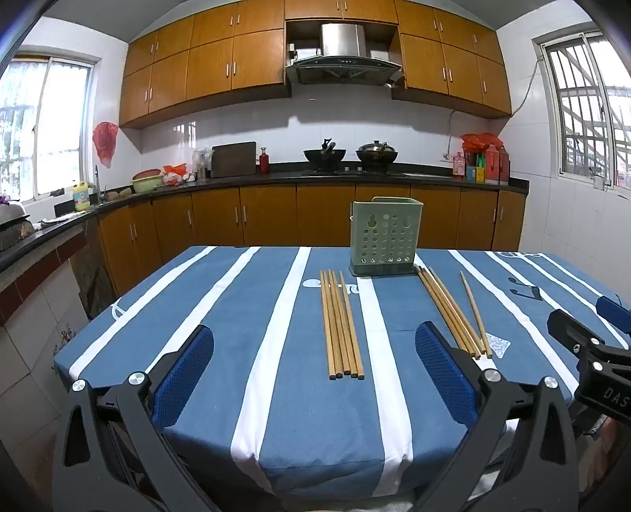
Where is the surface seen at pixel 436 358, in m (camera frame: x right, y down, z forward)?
(0.053, 0.045, 0.089)

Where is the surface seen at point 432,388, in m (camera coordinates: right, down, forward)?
(0.121, 0.137, 0.202)

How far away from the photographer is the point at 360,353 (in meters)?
0.267

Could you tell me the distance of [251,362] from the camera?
25.2 centimetres

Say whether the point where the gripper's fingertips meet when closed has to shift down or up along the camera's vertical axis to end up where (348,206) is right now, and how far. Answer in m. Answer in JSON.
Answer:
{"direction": "up", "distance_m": 0.348}

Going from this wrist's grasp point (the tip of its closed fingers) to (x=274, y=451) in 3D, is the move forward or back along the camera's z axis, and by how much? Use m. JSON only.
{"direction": "forward", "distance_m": 0.020}

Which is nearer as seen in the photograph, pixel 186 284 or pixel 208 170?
pixel 186 284

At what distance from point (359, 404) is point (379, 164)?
68.00 inches

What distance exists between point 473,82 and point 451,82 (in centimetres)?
24.7

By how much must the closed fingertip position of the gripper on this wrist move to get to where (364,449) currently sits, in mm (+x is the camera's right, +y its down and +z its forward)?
(41, 125, 19)

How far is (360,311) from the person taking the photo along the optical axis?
34.9cm

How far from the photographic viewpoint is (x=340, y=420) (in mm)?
181

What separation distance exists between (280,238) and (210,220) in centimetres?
51.7

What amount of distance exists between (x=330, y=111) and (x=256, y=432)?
215.2 centimetres

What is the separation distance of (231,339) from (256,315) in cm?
6.1

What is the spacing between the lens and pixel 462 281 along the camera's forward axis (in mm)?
421

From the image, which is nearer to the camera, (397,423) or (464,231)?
(397,423)

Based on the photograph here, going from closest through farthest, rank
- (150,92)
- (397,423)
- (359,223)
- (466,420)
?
(466,420) < (397,423) < (359,223) < (150,92)

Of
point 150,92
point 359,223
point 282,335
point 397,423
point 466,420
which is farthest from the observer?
point 150,92

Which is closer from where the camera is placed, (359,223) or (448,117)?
(359,223)

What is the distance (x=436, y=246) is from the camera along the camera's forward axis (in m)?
1.624

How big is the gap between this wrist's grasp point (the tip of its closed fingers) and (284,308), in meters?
0.237

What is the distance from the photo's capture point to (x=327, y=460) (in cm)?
14.2

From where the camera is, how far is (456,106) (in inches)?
63.57

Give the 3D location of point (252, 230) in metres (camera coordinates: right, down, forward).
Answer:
(-0.418, -0.171, 1.604)

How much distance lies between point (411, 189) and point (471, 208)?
52.6cm

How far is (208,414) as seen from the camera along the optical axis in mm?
177
